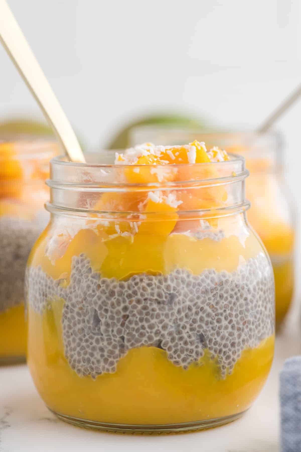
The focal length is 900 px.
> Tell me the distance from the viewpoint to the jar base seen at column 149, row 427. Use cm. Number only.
29.9
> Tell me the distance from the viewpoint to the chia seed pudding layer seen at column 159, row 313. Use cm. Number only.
29.2
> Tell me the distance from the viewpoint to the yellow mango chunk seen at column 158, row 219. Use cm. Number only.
30.0
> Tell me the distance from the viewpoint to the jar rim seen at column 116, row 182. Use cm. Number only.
30.4
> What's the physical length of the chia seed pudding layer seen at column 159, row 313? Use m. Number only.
0.078
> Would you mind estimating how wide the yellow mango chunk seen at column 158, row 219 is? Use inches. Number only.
0.6
